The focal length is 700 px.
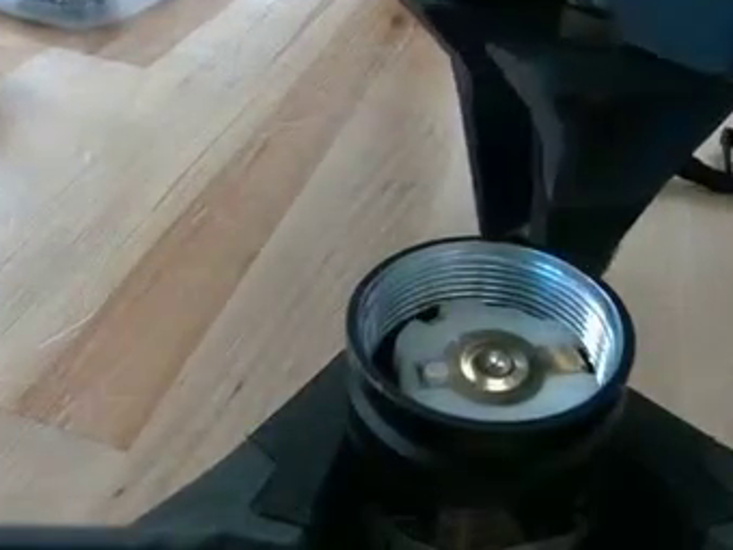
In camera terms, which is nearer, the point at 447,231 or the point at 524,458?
the point at 524,458

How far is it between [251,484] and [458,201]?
18.6cm

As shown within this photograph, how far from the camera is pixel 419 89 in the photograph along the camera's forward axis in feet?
0.970

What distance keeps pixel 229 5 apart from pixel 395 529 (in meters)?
0.317

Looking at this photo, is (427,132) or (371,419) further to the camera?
(427,132)

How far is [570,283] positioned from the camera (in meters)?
0.082

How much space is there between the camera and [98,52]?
0.966 ft

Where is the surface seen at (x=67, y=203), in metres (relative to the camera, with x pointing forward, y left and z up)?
(0.223, 0.095, 0.023)

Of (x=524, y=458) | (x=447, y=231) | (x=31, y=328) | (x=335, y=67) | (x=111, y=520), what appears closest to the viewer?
(x=524, y=458)

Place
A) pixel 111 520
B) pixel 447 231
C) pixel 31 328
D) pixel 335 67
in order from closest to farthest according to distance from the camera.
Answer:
1. pixel 111 520
2. pixel 31 328
3. pixel 447 231
4. pixel 335 67

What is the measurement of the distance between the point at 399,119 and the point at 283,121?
0.151ft

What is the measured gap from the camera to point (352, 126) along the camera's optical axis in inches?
10.64

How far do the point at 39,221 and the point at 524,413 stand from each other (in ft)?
0.623

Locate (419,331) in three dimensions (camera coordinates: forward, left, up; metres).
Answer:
(0.082, -0.006, -0.007)

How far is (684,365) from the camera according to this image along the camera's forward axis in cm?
19.4

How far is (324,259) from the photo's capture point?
8.41 inches

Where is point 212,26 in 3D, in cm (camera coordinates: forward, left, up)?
(32.1, 7.1, 11.4)

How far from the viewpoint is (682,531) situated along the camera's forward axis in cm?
6.3

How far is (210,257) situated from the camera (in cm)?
21.1

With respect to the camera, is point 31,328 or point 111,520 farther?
point 31,328

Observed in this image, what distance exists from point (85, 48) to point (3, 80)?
39 millimetres

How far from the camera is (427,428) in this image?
0.215 feet
